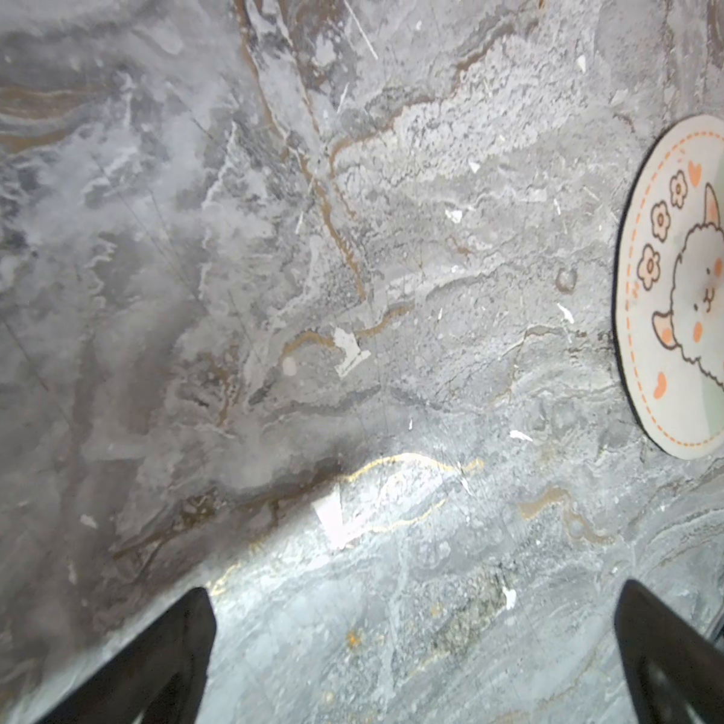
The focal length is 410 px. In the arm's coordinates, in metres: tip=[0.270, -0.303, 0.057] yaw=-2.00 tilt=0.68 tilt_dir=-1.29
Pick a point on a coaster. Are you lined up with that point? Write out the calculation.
Coaster: at (696, 288)
Going straight down, the gripper lands at: (348, 531)
Offset right in the picture ≈ 0.210 m
Offset up in the picture ≈ 0.086 m
Picture right, in the arm's axes = (cos(yaw), sin(yaw)) = (cos(-2.00), sin(-2.00)) = (-0.416, -0.909)
Picture up, in the arm's axes = (-sin(yaw), cos(yaw)) = (0.909, -0.416)
Move = offset right × picture right + offset up × picture up = 0.210 × (-0.416, -0.909) + 0.086 × (0.909, -0.416) = (-0.009, -0.227) m
New position = tip + move = (0.270, -0.303) + (-0.009, -0.227) = (0.261, -0.530) m
Distance to move = √((-0.009)² + (-0.227)²) = 0.227 m
Lined up (within 0.02 m)? 0.227 ≥ 0.02, so no
